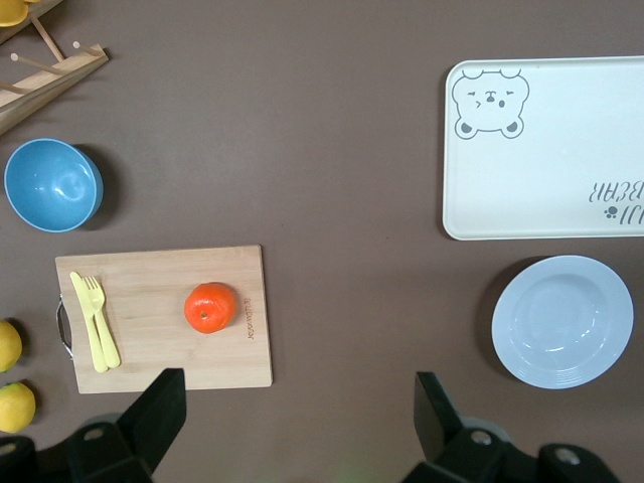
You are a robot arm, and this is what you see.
measured depth of the plate seen at x=562, y=320 ... 63.5cm.
the tray seen at x=548, y=151 depth (from camera) ... 59.4cm.
front-most of pixel x=398, y=443, pixel x=496, y=59 ... Pixel x=496, y=59.
pixel x=25, y=34 range from camera ... 57.8cm.
range to pixel x=175, y=325 ... 63.5cm.
estimated 3D distance, the plate seen at x=562, y=320 to pixel x=501, y=137 ... 31.5cm.
camera-to-pixel x=565, y=342 distance ... 64.0cm.
estimated 3D distance, the tray seen at x=548, y=151 to pixel x=175, y=325 ... 65.0cm.
